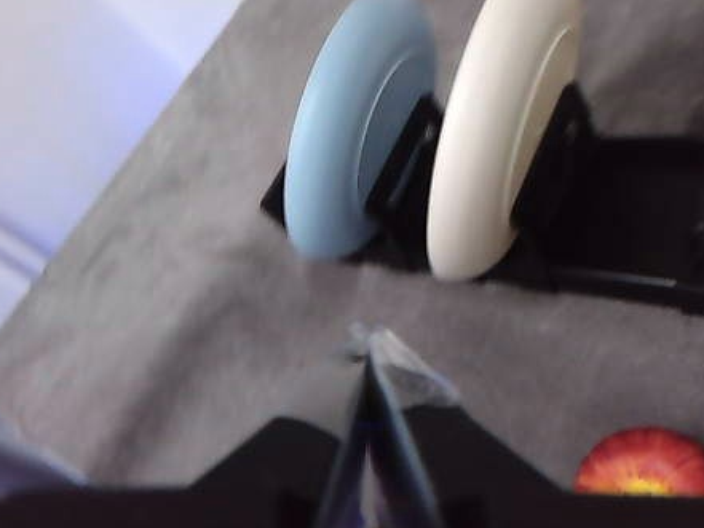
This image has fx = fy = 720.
**State whether the apple near [642, 460] appears to the left or right of the gripper in the photo.**
right

**Is advancing the gripper 300 millimeters enough to take its fingertips past the apple near [642, 460]?**
yes

**In the wrist camera image, does the apple near [642, 460] need to be moved right or left to be at the blue plate near [374, 69]?**
left

**Against the apple near [642, 460], is the blue plate near [374, 69] down or up in the picture?**
up

